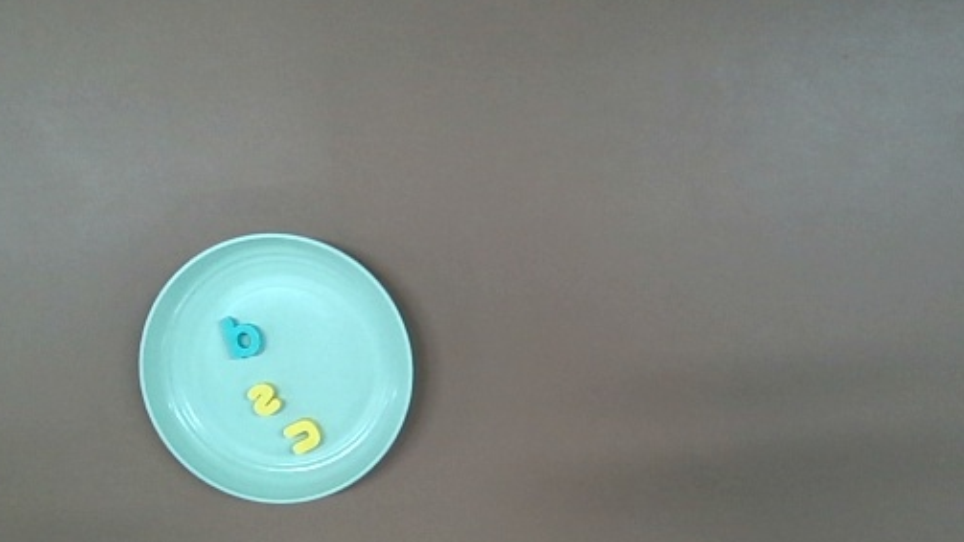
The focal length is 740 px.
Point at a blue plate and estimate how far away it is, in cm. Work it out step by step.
Location: (284, 313)
Endpoints: (140, 368), (413, 368)
Apparent size = 413 - 140 = 273 px
Physical size ≈ 19.7 cm
Depth = focal length · physical size / apparent size = 740 · 19.7 / 273 = 53.4 cm
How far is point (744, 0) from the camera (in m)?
0.523
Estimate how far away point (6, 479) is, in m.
0.574
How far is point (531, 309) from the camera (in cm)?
55.5
